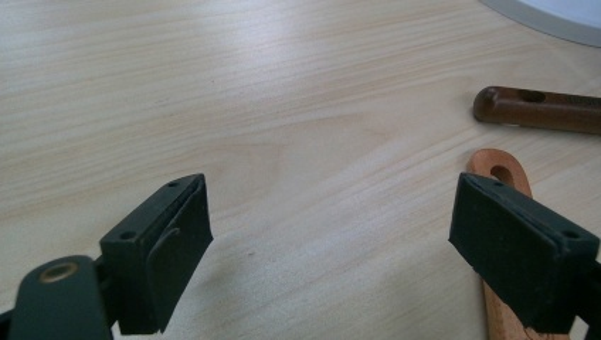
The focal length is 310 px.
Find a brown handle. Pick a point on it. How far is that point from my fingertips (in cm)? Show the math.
Where the fingertips would meet: pixel (327, 190), depth ~ 11.4 cm
Brown handle: pixel (506, 105), depth ~ 15.7 cm
Ahead = object depth - fingertip depth = 15.7 - 11.4 = 4.3 cm
Right of the fingertips ~ 9.6 cm
Down from the fingertips ~ -4.1 cm
Distance = sqrt(ahead**2 + right**2 + down**2) = sqrt(4.3**2 + 9.6**2 + (-4.1)**2) = 11.3 cm
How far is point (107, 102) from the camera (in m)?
0.16
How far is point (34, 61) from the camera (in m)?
0.17
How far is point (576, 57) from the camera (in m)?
0.20
